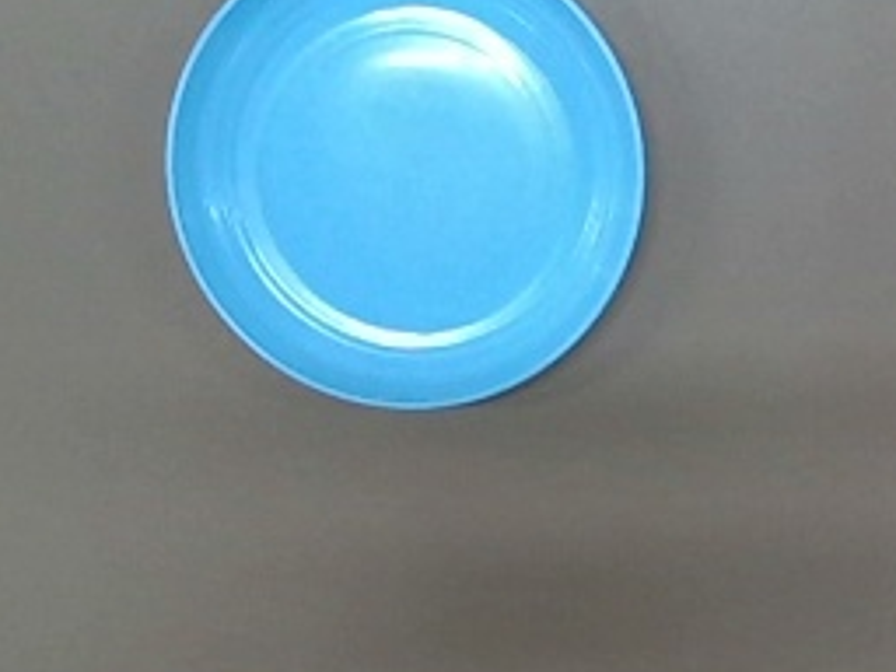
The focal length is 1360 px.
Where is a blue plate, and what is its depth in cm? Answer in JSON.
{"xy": [407, 141], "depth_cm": 57.4}
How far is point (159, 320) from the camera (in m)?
0.594
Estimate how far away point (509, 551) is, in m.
0.610
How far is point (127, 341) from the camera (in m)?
0.596
